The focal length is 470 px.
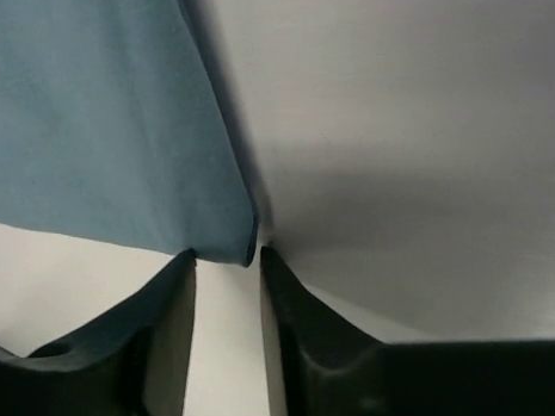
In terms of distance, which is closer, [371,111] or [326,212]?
[371,111]

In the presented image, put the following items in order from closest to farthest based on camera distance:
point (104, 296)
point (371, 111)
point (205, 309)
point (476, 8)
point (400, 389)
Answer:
point (400, 389), point (476, 8), point (371, 111), point (205, 309), point (104, 296)

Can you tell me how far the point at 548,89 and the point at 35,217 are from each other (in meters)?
0.207

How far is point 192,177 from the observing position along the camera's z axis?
0.143m

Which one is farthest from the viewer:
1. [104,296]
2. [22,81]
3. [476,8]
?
[104,296]

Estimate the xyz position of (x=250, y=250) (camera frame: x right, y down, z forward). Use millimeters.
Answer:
(-9, 13, 148)

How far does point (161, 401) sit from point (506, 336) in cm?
8.7

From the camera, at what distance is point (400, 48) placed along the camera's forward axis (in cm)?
9.8

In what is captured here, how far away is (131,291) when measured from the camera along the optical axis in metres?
0.213

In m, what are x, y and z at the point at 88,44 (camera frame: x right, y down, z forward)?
(-0.056, -0.049, 0.136)

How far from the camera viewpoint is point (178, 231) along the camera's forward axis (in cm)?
16.0

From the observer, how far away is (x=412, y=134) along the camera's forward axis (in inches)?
4.19

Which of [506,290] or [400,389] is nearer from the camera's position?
[400,389]

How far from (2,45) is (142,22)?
7.3cm

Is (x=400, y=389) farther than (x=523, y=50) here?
No

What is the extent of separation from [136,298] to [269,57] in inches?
2.52

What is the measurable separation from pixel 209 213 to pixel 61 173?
76mm

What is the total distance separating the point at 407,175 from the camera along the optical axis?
4.44 inches

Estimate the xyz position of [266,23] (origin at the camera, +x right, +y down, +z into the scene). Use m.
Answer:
(-0.003, -0.043, 0.108)

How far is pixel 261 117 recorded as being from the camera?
124 mm

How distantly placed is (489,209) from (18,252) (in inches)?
9.63

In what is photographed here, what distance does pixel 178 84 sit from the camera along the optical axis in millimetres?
127

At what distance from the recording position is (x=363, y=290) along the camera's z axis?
140 mm
